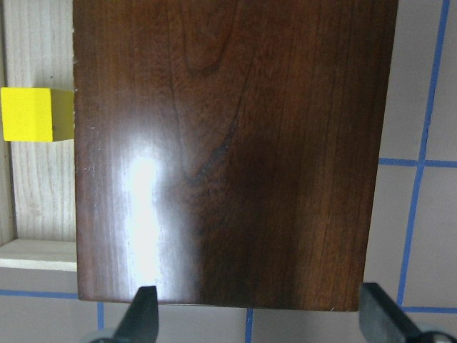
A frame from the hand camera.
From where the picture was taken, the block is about 0.311 m away.
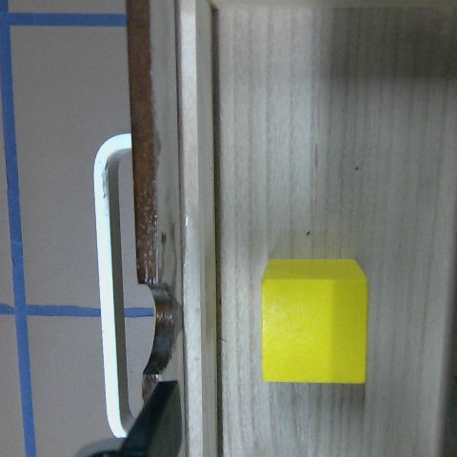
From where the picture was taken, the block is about 0.200 m away.
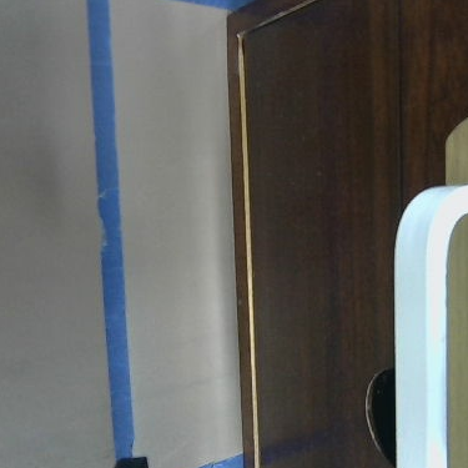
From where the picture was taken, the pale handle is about 0.150 m away.
